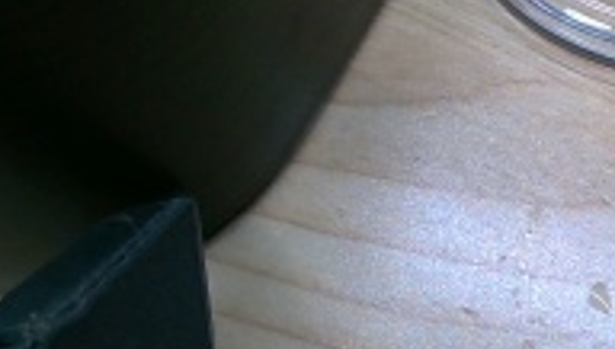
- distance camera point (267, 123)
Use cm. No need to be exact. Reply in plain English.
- From the viewpoint of this photo, point (267, 123) is 12 cm away.
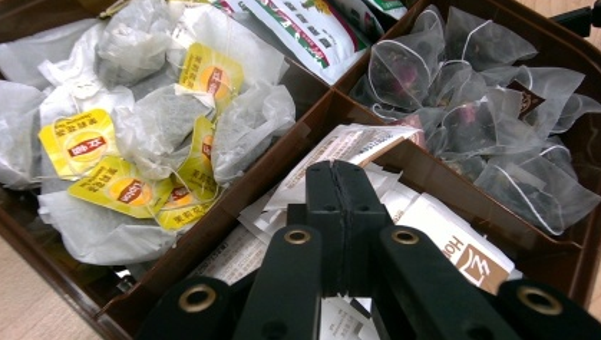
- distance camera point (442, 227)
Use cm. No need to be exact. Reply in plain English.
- From the viewpoint of this photo, point (442, 227) is 14 cm away.
